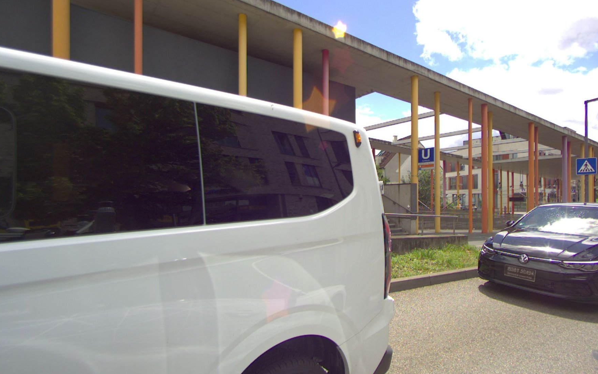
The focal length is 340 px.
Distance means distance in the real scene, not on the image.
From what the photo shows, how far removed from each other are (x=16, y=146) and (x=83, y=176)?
20 centimetres

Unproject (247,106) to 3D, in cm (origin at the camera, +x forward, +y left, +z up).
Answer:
(152, 23, 34)

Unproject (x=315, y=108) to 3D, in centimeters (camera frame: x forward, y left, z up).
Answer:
(194, -9, 43)

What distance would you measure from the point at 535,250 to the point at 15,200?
5666mm

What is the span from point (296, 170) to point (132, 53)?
0.89m

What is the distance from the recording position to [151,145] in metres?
1.36

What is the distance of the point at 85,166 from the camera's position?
1216 millimetres

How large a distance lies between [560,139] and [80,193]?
29910 millimetres

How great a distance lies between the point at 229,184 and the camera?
61.2 inches

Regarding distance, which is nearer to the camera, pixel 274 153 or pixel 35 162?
pixel 35 162

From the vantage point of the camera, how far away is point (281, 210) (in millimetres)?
1670

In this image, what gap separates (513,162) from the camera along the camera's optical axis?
130ft

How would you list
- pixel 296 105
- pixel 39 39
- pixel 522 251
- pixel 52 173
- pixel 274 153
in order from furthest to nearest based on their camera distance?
pixel 522 251, pixel 296 105, pixel 274 153, pixel 39 39, pixel 52 173

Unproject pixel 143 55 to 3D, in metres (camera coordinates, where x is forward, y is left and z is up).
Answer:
(1.47, 0.66, 0.54)

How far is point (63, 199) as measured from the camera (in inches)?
45.6

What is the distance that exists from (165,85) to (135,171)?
346mm

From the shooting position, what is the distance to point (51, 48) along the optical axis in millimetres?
1233

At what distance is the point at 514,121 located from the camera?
20.8 metres

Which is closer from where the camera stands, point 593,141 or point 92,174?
point 92,174

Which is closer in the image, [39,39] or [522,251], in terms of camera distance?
[39,39]

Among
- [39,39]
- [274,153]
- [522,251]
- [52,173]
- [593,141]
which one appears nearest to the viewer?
[52,173]

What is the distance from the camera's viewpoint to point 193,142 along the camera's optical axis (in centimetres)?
148

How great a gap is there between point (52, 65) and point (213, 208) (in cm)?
76
